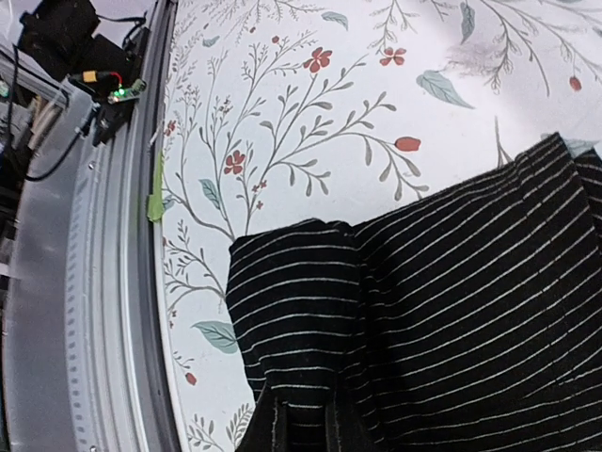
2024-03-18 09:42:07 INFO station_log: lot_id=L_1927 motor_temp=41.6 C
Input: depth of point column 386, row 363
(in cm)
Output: 9.4
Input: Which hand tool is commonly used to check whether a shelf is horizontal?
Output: A spirit level
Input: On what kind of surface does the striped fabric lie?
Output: The striped fabric lies on a white surface with a floral pattern.
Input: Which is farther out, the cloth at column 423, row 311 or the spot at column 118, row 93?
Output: spot at column 118, row 93
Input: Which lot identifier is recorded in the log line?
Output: The recorded lot identifier is L_1927.
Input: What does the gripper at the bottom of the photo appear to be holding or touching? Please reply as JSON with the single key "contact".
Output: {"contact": "dark striped fabric"}
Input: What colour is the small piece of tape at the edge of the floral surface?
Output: The piece of tape is bright yellow-green.
